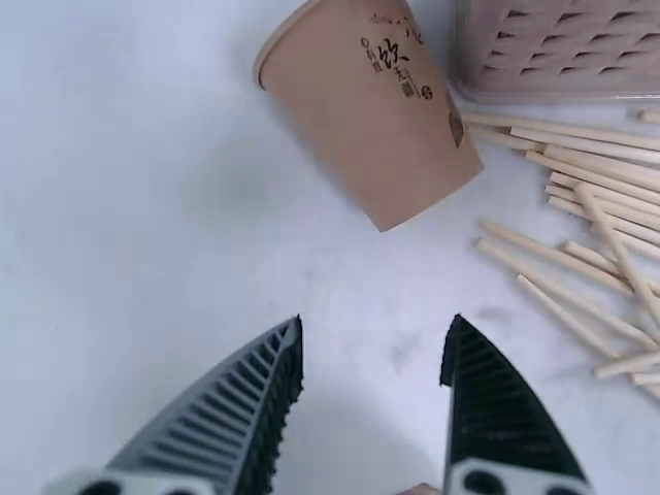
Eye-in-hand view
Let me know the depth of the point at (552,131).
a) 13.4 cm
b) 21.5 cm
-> b) 21.5 cm
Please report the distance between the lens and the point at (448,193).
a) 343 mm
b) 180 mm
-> b) 180 mm
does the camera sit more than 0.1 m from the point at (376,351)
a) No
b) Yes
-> b) Yes
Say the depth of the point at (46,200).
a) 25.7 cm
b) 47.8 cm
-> a) 25.7 cm
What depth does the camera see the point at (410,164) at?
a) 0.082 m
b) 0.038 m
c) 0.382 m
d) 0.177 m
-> d) 0.177 m
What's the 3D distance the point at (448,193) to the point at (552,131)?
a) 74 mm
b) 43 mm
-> a) 74 mm
